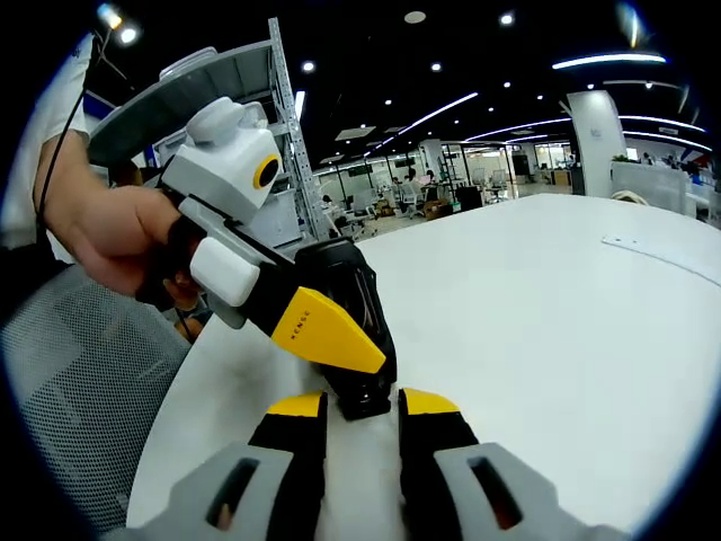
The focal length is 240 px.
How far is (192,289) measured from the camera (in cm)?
13.2

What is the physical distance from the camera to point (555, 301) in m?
0.152

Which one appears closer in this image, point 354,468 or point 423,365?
point 354,468

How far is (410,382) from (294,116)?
3.476 ft

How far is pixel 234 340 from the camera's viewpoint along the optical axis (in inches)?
9.45

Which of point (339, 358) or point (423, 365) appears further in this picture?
point (423, 365)

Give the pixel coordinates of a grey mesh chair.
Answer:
[68, 373]

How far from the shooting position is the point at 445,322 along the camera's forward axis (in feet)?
0.593

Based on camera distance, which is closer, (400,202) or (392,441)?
(392,441)

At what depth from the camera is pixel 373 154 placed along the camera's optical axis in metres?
5.175

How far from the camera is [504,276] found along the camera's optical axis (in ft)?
0.726

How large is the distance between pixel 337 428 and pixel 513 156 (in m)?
6.551

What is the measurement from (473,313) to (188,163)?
23.4 centimetres

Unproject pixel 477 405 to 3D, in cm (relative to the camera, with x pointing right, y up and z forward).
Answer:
(5.9, -6.6, 10.2)

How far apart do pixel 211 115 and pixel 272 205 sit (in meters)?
1.059

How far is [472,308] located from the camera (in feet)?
0.615

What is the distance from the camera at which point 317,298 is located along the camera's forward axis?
0.095 m

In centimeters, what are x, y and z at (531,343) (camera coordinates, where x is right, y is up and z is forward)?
(11.2, -4.3, 12.6)
